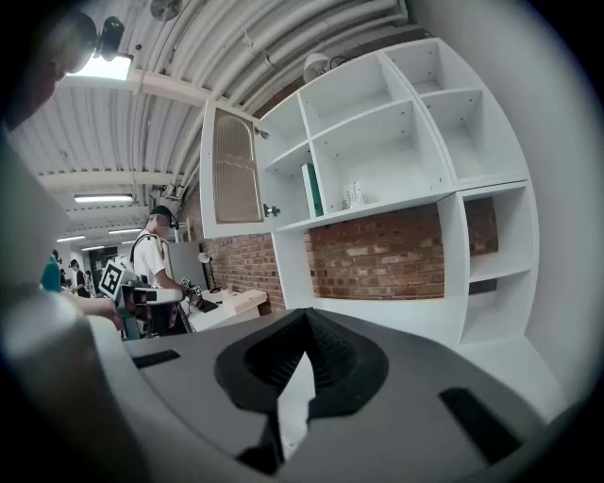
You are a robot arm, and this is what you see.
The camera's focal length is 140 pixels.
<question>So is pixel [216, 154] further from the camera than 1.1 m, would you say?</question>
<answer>nope</answer>
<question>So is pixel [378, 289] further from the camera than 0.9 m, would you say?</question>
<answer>nope</answer>
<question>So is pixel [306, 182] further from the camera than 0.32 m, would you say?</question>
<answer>yep</answer>
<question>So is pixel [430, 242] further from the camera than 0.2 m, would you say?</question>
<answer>yep</answer>
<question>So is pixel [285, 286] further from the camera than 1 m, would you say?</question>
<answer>nope</answer>
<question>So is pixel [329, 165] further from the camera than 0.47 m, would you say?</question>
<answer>yep</answer>
